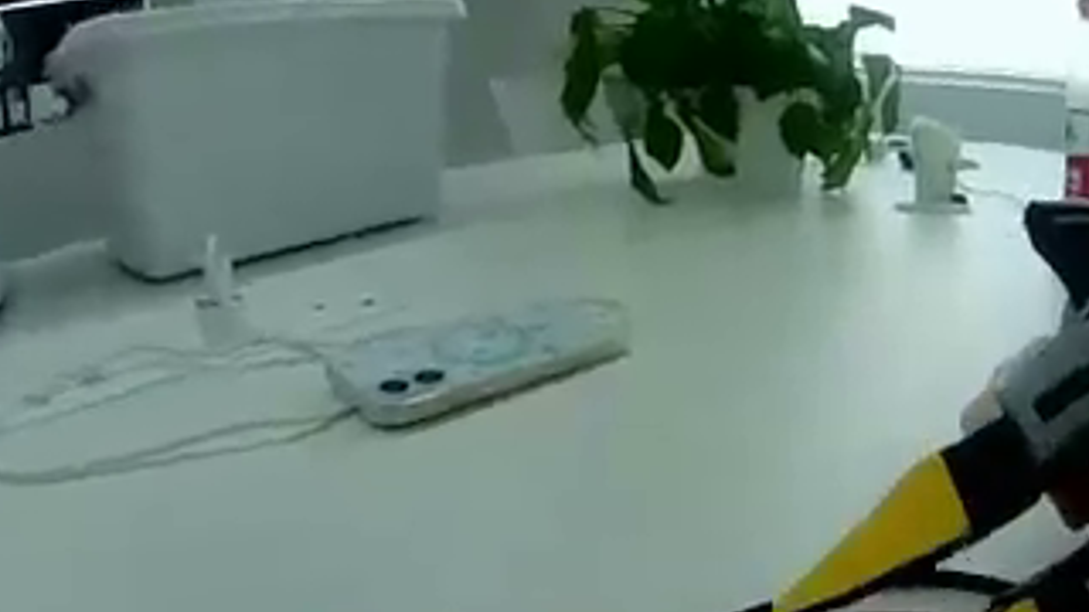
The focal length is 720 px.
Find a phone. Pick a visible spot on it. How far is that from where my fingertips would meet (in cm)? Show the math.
Where the fingertips would meet: pixel (457, 573), depth ≈ 12.4 cm
Phone: pixel (481, 365), depth ≈ 34.2 cm
Ahead = object depth − fingertip depth = 34.2 − 12.4 = 21.8 cm
Right of the fingertips ≈ 0.7 cm
Down from the fingertips ≈ -1.7 cm
Total distance = √(ahead² + right² + down²) = √(21.8² + 0.7² + (-1.7)²) = 21.9 cm
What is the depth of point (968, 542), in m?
0.122
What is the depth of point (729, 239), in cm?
61.1
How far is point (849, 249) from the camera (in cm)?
54.7
